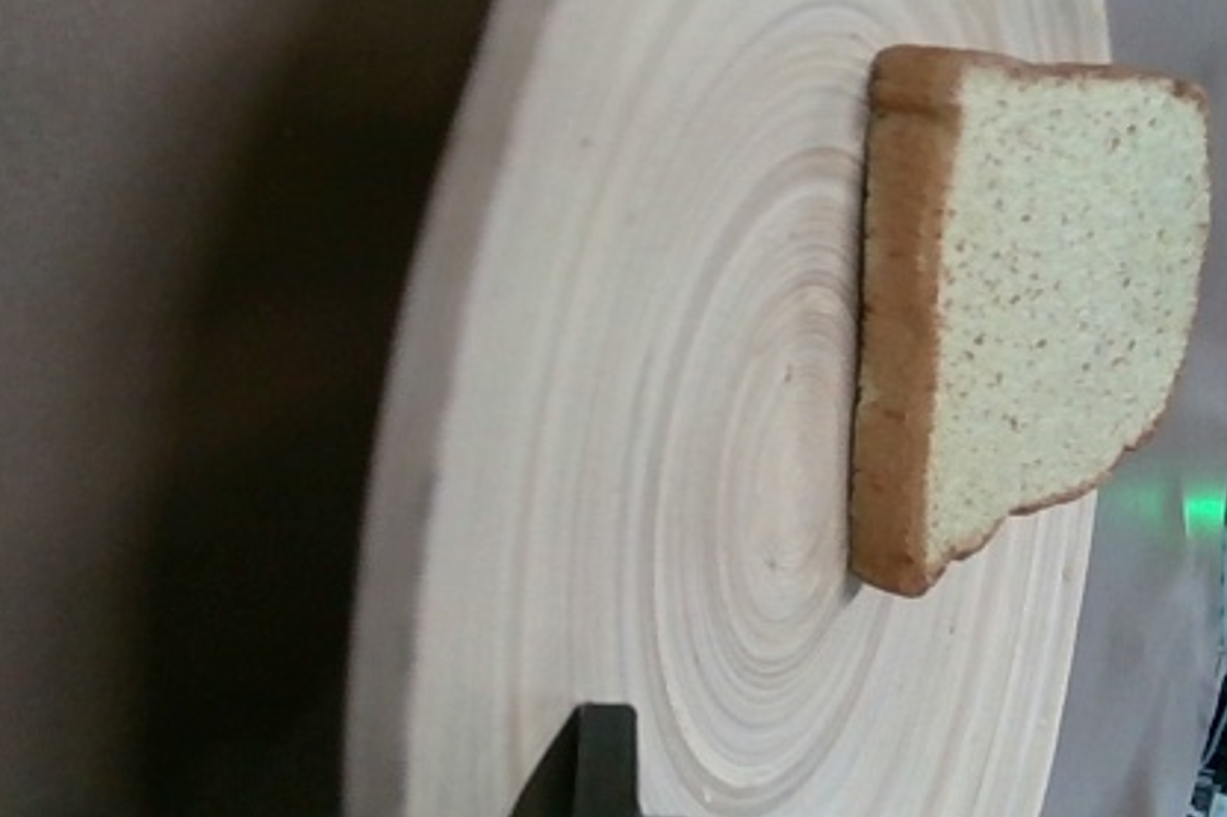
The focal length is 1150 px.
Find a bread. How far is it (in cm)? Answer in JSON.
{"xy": [1027, 296], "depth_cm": 25.6}
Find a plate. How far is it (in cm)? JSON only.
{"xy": [685, 358], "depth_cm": 18.5}
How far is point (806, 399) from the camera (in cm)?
22.6
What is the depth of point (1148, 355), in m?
0.309
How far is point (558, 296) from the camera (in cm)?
13.8
